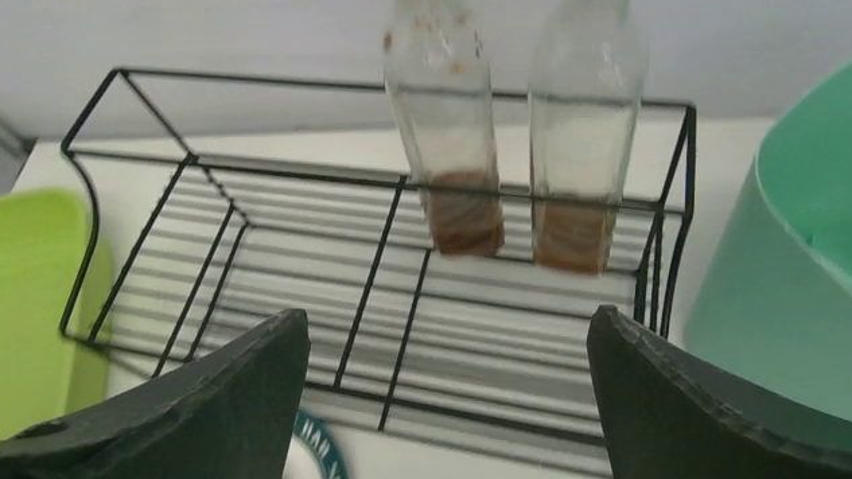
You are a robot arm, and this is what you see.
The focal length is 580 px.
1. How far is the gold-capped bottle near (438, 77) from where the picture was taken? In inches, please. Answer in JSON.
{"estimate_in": 11.1}
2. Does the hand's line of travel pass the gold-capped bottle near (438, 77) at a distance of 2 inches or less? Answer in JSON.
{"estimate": true}
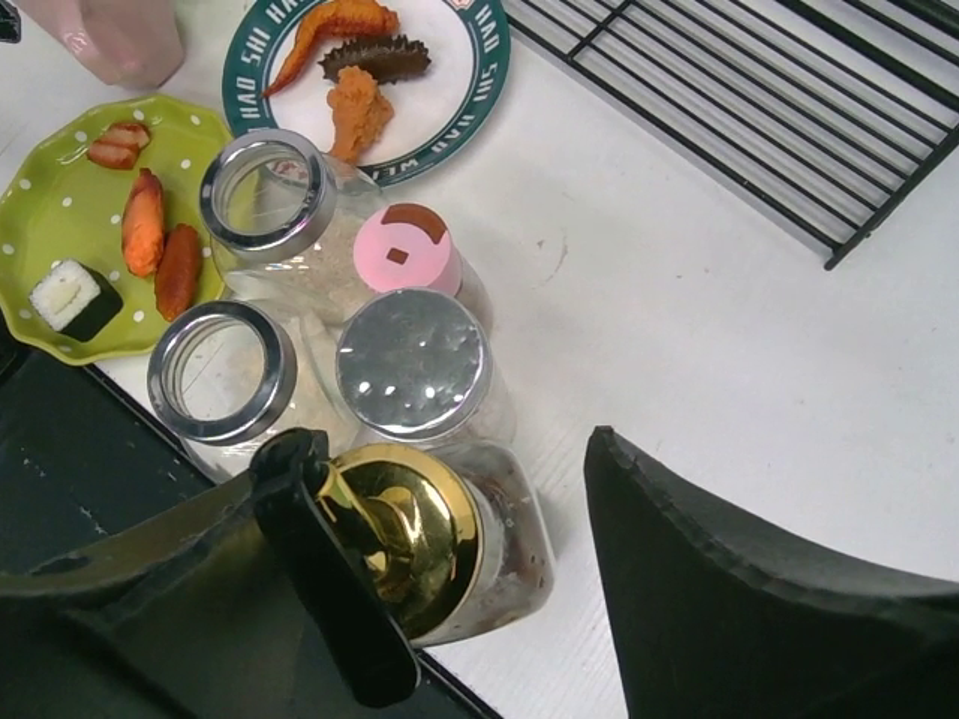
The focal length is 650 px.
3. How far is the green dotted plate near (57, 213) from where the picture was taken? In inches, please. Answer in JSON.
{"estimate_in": 17.9}
